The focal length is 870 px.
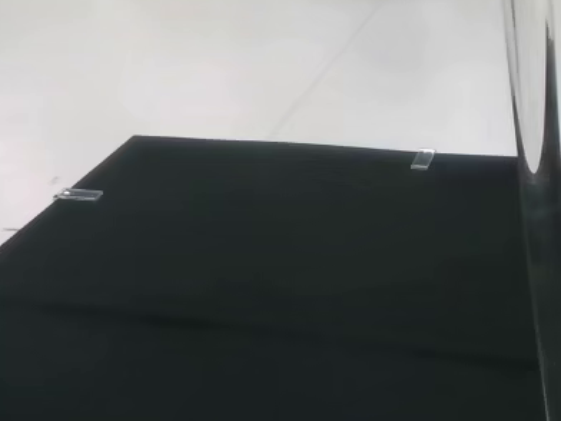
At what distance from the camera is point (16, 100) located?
3.15m

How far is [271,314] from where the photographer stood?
2.265 feet

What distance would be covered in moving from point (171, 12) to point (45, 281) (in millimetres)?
3360

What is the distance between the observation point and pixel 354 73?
310.3 centimetres

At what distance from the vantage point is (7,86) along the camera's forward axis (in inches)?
129.70

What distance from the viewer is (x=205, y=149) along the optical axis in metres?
0.98

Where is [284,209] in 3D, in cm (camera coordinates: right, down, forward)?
(0.3, -0.1, 84.3)

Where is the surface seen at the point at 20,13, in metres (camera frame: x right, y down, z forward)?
(-1.169, -0.889, 4.157)

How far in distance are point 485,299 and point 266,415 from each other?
0.20 meters

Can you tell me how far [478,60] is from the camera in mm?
3097

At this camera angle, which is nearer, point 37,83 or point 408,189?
point 408,189

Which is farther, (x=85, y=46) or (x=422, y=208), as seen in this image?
(x=85, y=46)

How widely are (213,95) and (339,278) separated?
7.793ft

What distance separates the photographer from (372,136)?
8.591 ft

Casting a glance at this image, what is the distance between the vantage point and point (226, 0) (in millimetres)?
4104

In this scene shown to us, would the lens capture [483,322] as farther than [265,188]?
No

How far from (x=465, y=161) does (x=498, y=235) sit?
6.24 inches

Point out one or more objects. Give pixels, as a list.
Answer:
- glass rod (547, 342)
